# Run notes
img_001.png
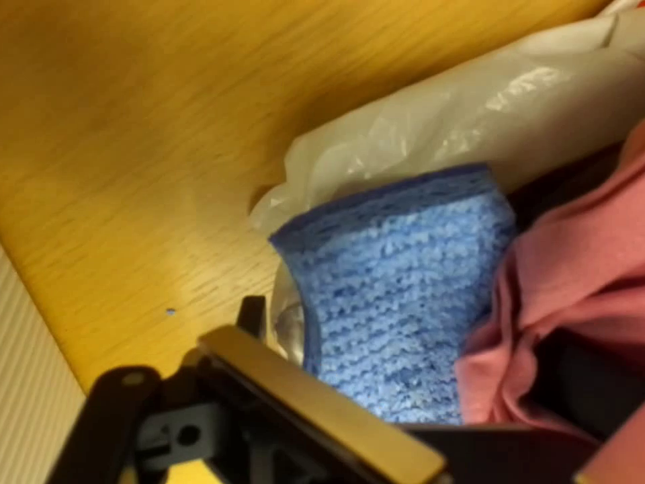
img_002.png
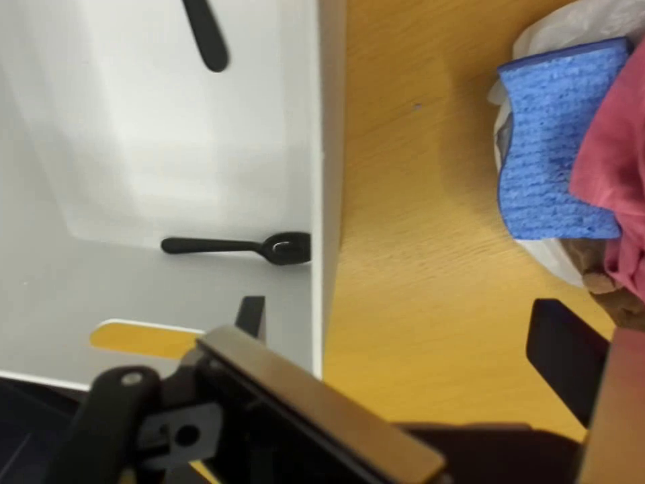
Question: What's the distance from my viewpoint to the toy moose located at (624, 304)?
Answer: about 347 mm

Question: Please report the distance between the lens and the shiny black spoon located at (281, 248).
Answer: about 443 mm

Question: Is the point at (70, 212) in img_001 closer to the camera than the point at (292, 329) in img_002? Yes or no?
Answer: yes

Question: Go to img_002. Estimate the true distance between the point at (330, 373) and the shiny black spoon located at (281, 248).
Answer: about 181 mm

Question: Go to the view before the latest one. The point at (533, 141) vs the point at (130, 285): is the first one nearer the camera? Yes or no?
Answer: yes

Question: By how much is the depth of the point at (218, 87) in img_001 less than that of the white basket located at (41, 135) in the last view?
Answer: 254 mm

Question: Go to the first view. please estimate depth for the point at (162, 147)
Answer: about 174 mm

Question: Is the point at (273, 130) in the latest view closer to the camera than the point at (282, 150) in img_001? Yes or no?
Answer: no

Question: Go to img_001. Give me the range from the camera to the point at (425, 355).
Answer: about 169 mm

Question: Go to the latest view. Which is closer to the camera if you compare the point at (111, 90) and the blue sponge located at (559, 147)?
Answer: the blue sponge located at (559, 147)

